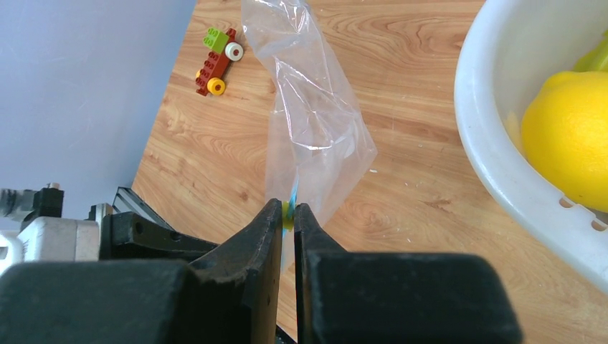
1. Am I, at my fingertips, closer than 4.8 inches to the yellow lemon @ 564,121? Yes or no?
no
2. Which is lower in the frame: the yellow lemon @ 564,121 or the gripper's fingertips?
the gripper's fingertips
